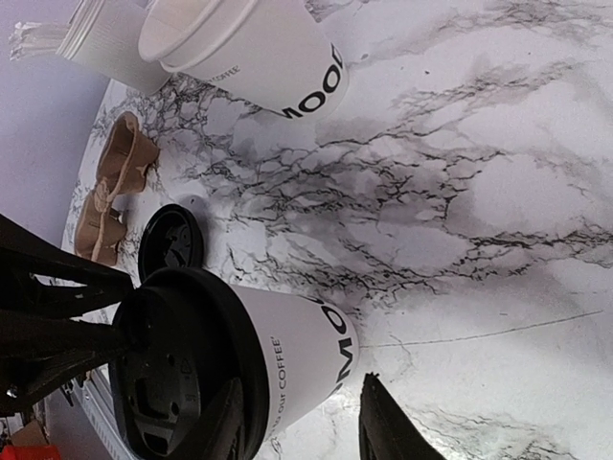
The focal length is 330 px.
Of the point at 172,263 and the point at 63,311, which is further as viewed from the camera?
the point at 172,263

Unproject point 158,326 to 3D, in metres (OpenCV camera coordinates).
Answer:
(-0.049, 0.034, 0.104)

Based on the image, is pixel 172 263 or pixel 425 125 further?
pixel 172 263

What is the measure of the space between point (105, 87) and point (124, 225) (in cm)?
42.4

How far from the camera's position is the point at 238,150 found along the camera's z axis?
0.915 feet

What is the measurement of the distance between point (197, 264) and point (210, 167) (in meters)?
0.093

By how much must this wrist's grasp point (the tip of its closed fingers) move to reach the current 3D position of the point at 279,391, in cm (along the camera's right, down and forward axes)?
(-0.8, 0.5, 1.1)

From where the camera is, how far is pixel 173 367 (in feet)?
0.319

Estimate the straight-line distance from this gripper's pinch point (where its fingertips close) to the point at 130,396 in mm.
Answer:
74

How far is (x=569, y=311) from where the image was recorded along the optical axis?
123 millimetres

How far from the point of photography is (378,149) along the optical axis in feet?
0.663

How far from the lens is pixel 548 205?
138 mm

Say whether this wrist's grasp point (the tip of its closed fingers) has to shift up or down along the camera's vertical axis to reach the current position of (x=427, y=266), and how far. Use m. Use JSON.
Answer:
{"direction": "up", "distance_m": 0.030}

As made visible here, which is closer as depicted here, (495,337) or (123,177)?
(495,337)

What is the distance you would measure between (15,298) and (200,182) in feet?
0.677

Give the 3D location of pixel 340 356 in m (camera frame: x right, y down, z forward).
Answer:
(0.021, 0.065, 0.158)

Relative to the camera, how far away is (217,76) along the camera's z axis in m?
0.164

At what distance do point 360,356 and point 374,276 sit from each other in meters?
0.049

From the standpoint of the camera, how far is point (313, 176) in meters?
0.228

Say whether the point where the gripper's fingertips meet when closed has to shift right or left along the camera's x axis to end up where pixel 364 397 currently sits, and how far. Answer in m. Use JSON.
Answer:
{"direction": "right", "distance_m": 0.019}

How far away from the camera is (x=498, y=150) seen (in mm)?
158

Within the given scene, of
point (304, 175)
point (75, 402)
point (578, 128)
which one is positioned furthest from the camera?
point (75, 402)

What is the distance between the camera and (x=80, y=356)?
10.5cm

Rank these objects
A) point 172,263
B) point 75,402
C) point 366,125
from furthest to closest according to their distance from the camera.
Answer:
1. point 75,402
2. point 172,263
3. point 366,125

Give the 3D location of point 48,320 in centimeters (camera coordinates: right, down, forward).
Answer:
(-9.0, 3.4, 9.2)

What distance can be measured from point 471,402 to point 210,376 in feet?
0.456

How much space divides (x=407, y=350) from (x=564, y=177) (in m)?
0.129
